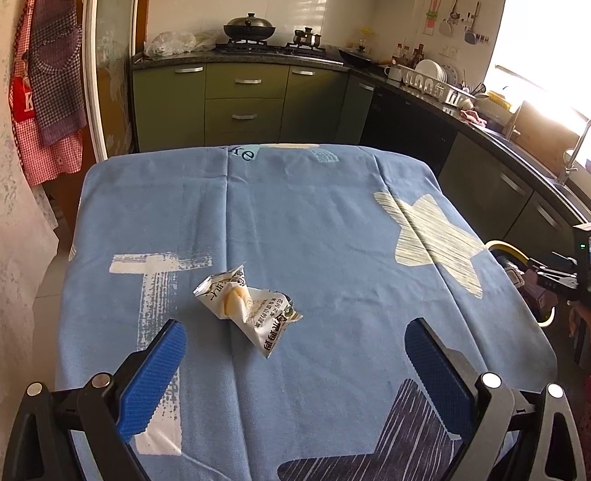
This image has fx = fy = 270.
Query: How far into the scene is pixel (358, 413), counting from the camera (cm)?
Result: Pixel (358, 413) sits about 18.6 cm away.
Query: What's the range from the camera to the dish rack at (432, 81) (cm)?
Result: 116.4 cm.
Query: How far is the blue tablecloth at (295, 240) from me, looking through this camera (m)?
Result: That's 0.321 m.
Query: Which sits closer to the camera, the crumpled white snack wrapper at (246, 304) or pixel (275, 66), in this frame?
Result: It looks like the crumpled white snack wrapper at (246, 304) is nearer.
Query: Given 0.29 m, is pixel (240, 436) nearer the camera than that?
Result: Yes
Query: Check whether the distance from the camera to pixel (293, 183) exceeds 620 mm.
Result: No
